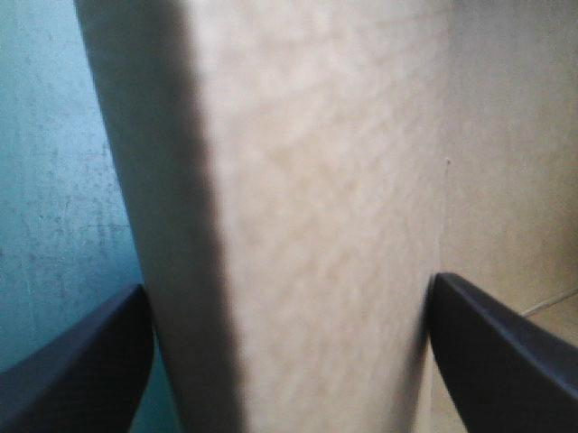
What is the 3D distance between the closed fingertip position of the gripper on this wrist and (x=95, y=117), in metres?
0.268

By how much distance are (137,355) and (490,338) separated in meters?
0.079

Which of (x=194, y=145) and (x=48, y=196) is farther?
(x=48, y=196)

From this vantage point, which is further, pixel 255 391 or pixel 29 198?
pixel 29 198

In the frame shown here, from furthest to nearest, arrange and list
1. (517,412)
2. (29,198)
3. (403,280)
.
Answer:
1. (29,198)
2. (403,280)
3. (517,412)

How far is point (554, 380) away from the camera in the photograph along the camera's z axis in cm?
6.9

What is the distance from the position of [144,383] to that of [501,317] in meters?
0.085

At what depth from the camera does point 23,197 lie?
0.980ft

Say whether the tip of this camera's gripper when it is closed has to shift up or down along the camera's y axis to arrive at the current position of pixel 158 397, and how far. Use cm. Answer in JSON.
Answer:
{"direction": "down", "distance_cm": 10.4}

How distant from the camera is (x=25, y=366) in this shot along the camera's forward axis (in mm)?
79

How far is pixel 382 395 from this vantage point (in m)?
0.095

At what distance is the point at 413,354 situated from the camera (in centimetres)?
11.3

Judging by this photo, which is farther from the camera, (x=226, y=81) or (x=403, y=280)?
(x=403, y=280)

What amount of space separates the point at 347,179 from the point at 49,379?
5.9 centimetres

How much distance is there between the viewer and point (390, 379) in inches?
3.89

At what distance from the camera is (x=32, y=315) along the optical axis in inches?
11.16

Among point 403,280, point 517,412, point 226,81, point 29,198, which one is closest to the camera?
point 226,81

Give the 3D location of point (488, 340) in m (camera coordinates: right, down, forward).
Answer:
(0.040, 0.029, 0.089)

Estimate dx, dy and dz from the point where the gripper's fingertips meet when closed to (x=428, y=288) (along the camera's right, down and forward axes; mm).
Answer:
(37, -6, 0)

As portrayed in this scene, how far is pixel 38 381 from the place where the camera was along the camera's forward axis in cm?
7.4

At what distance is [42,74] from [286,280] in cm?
33.0

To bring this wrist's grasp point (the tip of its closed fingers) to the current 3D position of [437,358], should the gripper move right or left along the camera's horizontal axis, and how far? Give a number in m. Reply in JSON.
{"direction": "right", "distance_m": 0.037}

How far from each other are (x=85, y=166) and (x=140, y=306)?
23.9 cm

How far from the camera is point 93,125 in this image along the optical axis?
329mm

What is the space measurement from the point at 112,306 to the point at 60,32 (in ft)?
1.005

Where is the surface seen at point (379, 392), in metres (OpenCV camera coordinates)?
(0.020, 0.042, 0.094)

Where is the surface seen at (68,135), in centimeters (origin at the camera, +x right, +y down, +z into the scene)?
(-15.4, -4.2, 32.0)
